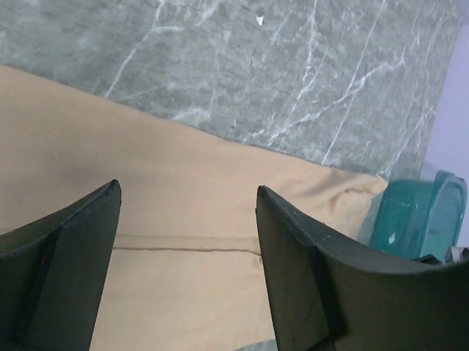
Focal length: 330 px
Aligning the TCP with the tan cloth at (27, 142) requires a shift to the left.
For the fingertips to be even with the tan cloth at (27, 142), the arm must advance 2.0 inches.
